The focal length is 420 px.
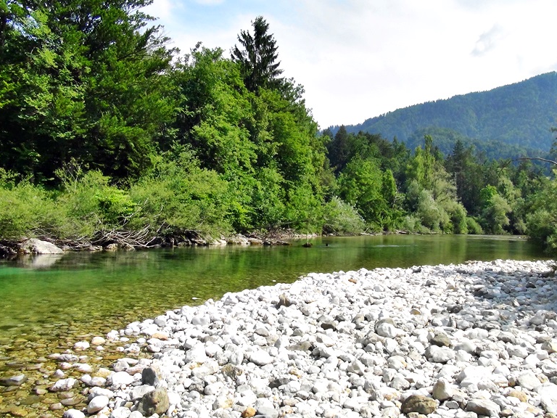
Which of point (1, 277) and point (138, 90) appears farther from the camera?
point (138, 90)

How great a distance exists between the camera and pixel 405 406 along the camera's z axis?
394 cm

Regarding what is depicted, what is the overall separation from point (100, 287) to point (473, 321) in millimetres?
8850

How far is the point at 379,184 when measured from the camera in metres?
67.6

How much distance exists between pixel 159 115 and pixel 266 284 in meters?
19.3

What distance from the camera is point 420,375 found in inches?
181

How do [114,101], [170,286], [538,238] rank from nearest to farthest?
1. [170,286]
2. [114,101]
3. [538,238]

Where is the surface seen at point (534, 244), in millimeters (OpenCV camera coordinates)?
(23273, 3253, 37502)

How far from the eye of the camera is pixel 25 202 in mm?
17175

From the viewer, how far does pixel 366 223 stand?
60.9 m

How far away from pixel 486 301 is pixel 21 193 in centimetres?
1867

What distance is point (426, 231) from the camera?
2741 inches

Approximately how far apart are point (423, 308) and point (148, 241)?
19674 mm

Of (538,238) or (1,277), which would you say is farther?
(538,238)

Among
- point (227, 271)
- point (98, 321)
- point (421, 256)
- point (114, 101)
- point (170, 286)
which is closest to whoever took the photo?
point (98, 321)

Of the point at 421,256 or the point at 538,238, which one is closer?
the point at 421,256

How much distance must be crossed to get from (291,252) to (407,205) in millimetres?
57211

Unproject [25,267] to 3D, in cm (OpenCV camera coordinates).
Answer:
(-857, 197, 1416)

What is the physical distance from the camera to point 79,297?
9.46m

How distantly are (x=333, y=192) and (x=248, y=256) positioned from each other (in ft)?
133

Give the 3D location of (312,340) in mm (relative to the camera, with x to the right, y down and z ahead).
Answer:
(482, 1836, 5800)

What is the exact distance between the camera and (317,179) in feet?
167

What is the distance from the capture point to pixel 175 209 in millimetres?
24739
